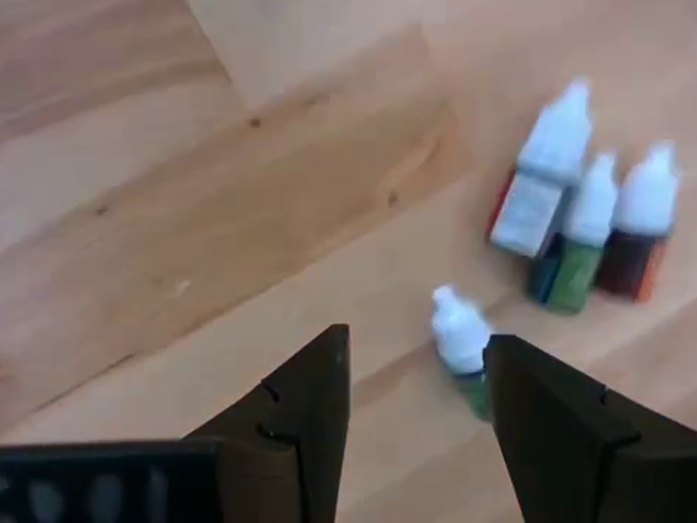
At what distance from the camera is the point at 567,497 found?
6.8 centimetres

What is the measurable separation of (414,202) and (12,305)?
0.357 feet

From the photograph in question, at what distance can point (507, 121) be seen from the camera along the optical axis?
131 millimetres

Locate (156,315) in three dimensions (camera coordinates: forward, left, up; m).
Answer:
(0.132, 0.053, -0.015)

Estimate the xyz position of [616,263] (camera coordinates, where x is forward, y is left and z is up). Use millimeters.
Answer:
(138, -82, -1)

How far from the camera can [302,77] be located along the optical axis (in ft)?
0.388

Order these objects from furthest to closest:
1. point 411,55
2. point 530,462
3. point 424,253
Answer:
point 424,253 → point 411,55 → point 530,462

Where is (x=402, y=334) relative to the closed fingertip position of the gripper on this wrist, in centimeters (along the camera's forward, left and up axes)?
(4.1, 0.0, -0.3)

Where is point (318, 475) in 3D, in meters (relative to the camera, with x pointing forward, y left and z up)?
(0.070, 0.004, -0.032)

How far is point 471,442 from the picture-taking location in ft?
0.559

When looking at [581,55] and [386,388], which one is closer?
[581,55]

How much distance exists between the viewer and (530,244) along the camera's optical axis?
0.125 m

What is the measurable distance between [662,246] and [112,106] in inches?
6.12

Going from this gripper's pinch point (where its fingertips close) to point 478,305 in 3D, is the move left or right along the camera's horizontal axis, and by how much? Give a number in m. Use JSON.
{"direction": "right", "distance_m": 0.025}

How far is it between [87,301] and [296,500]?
96 millimetres

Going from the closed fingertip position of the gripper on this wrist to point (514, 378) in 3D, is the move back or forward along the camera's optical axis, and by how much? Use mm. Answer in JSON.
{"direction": "back", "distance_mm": 23}

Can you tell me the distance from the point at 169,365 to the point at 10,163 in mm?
64

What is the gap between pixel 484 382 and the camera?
14.0 centimetres

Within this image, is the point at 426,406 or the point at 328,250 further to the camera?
the point at 426,406

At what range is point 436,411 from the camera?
6.39 inches

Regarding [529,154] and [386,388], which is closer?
[529,154]

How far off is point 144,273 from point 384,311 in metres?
0.068

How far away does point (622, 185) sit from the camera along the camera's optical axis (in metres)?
0.138

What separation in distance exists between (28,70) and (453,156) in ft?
0.341

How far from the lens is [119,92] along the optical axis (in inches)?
4.43

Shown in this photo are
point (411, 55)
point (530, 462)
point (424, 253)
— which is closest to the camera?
point (530, 462)

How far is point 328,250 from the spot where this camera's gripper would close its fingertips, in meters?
0.042
